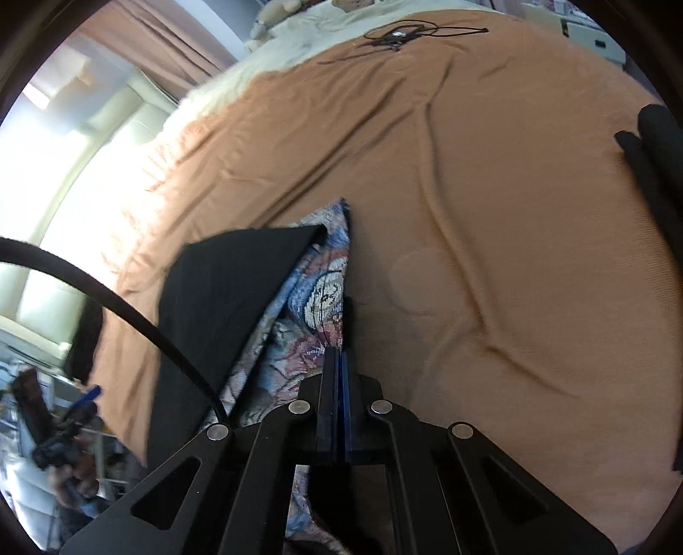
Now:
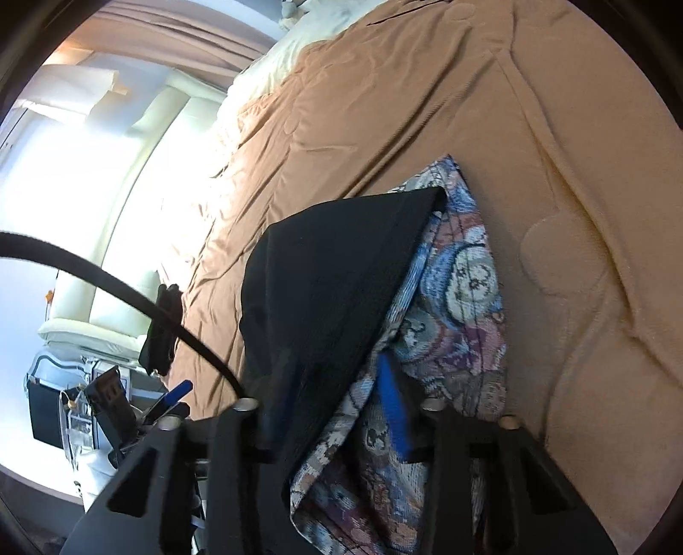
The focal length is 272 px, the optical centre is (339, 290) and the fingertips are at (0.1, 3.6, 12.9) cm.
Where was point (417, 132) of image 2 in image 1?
[325, 174]
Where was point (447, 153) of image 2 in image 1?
[341, 196]
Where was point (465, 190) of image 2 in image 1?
[344, 229]
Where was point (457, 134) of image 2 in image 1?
[357, 178]
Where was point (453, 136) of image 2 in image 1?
[353, 180]
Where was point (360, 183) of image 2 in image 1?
[269, 215]
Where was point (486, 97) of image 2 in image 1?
[392, 145]
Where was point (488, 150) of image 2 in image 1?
[384, 192]
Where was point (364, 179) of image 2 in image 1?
[273, 212]
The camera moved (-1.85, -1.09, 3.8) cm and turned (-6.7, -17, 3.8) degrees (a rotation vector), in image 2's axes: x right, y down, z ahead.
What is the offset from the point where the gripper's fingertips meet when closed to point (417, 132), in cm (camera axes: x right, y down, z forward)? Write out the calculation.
In image 1: (325, 174)
Lens distortion: too large to triangulate
Depth ≈ 21.8 cm
Right of the camera ≈ 7.5 cm
Down from the camera ≈ -15.0 cm
From the fingertips = (right, down, depth) - fingertips = (7.5, -15.0, 21.8) - (0.1, 3.6, 12.9) = (7.4, -18.6, 8.9) cm
Between the fingers? no
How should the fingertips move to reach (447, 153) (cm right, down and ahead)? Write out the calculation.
In image 1: (341, 196)
Lens distortion: too large to triangulate
Depth ≈ 19.0 cm
Right of the camera ≈ 8.9 cm
Down from the camera ≈ -11.3 cm
From the fingertips = (right, down, depth) - fingertips = (8.9, -11.3, 19.0) - (0.1, 3.6, 12.9) = (8.8, -14.9, 6.1) cm
Between the fingers? no
